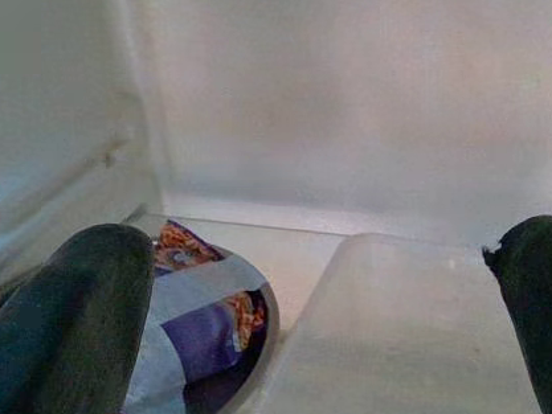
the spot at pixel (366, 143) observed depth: 34.8 cm.
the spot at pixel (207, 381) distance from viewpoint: 23.2 cm.
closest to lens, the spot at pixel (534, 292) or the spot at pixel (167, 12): The spot at pixel (534, 292).
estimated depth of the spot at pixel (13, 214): 30.4 cm.
